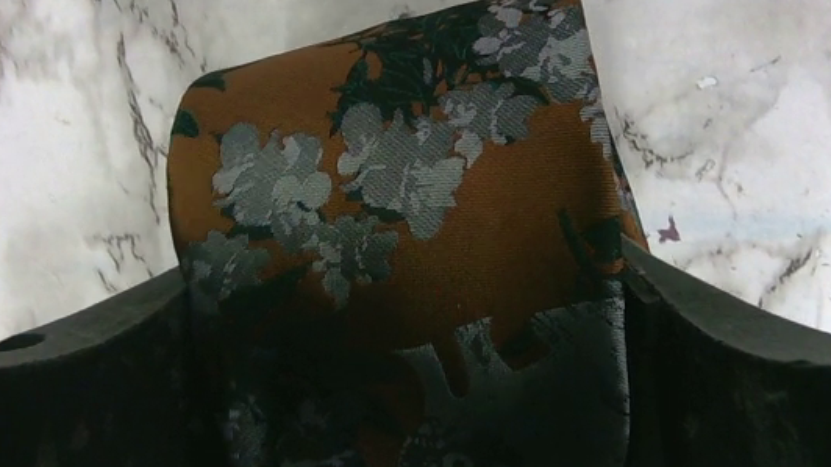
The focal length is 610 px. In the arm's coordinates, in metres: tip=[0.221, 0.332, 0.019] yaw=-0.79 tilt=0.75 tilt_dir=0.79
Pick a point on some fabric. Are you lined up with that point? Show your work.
Fabric: at (402, 199)
Spot straight below the gripper: (429, 225)
Gap right in the picture: about 0.000 m
Gap up in the picture: about 0.018 m
Picture right, in the arm's axes = (cos(yaw), sin(yaw)) = (cos(-0.79), sin(-0.79)) = (0.704, -0.710)
Picture up, in the arm's axes = (-sin(yaw), cos(yaw)) = (0.710, 0.704)
Move = gap right * picture right + gap up * picture up = 0.000 * (0.704, -0.710) + 0.018 * (0.710, 0.704) = (0.013, 0.013) m
New position = tip + move = (0.221, 0.332) + (0.013, 0.013) = (0.234, 0.345) m
Length of the move = sqrt(0.013^2 + 0.013^2) = 0.018 m
Lined up (within 0.02 m)? 0.018 < 0.02, so yes
